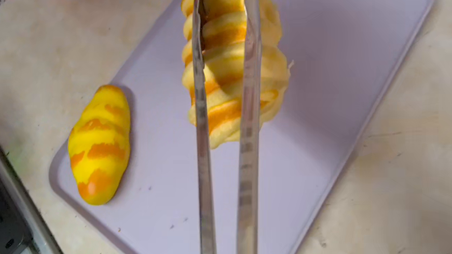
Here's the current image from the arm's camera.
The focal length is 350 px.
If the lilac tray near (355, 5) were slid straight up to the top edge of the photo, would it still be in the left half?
no
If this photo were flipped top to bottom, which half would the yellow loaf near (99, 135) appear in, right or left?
left
